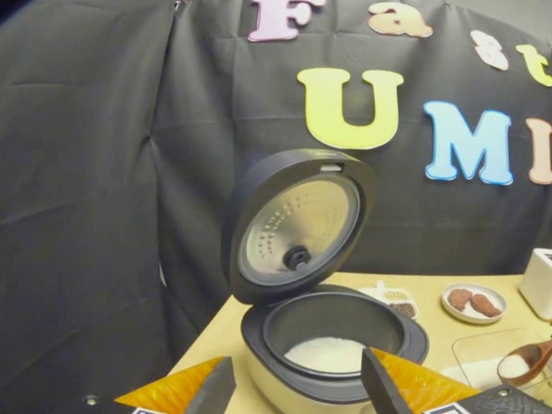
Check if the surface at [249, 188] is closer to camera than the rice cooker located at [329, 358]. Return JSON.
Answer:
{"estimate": true}
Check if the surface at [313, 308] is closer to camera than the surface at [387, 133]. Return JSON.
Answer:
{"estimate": true}
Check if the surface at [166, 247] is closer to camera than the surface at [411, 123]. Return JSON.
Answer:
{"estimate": false}
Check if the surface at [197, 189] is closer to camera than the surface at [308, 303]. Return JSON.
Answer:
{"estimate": false}
